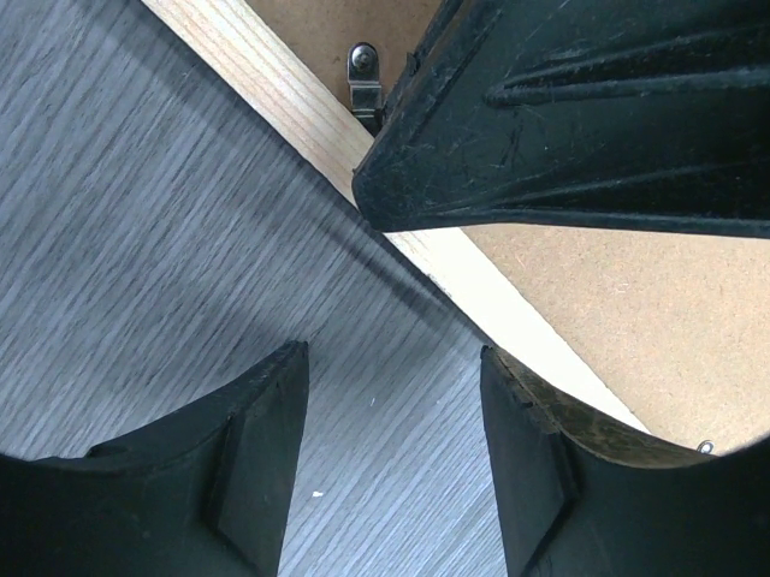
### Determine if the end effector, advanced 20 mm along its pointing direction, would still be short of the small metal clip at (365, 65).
yes

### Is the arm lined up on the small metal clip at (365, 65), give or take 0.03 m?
no

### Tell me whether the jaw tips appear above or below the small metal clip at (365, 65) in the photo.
below

